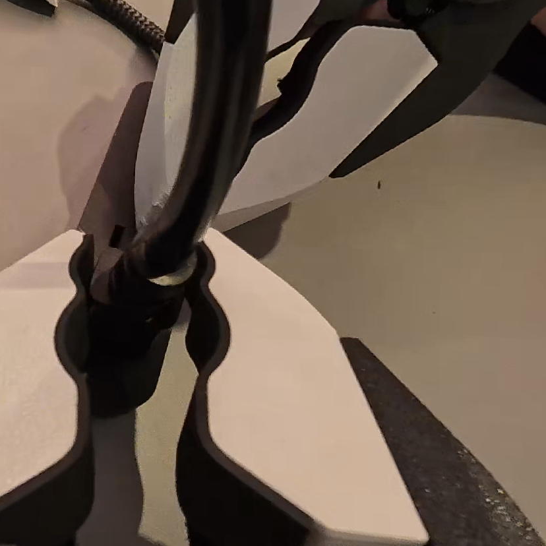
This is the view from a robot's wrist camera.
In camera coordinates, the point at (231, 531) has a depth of 7.2cm.
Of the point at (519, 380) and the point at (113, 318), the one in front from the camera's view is the point at (113, 318).
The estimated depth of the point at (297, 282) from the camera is 22.1cm.
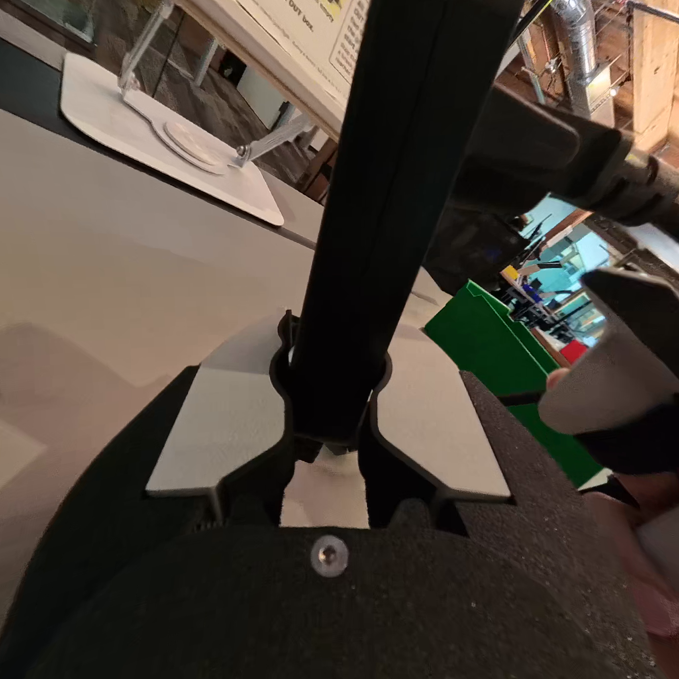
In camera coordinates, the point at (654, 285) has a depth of 10.1cm.
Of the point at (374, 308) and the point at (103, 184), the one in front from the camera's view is the point at (374, 308).
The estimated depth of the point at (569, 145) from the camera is 7.3cm.
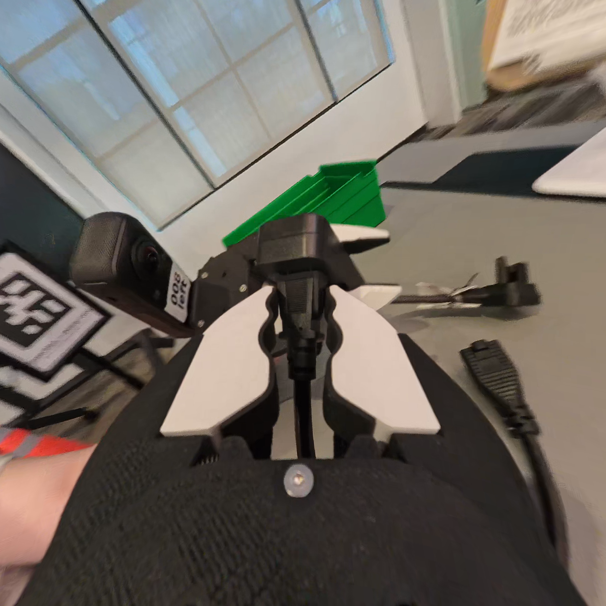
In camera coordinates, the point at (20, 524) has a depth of 25.0cm.
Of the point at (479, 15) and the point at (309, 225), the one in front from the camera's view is the point at (309, 225).
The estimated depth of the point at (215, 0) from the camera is 204.4cm.
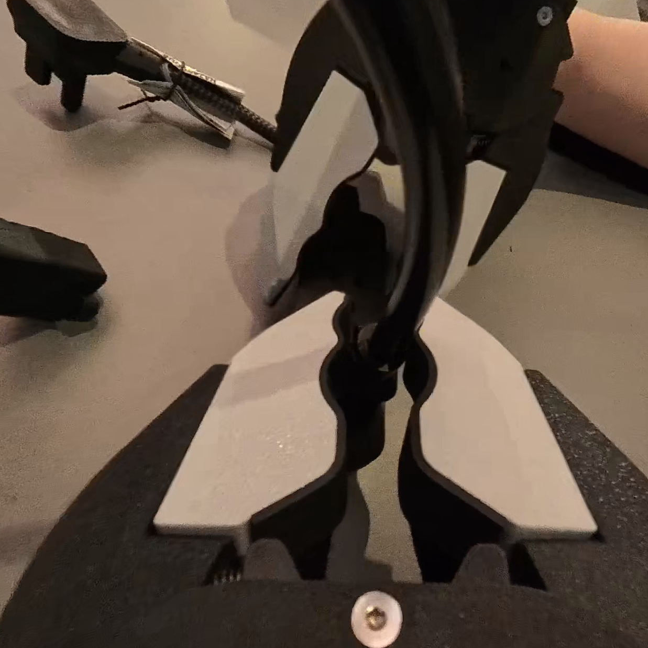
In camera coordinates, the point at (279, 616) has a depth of 5.1cm.
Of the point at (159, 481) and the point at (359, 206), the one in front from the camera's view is the point at (159, 481).
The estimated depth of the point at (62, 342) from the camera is 17.2cm.
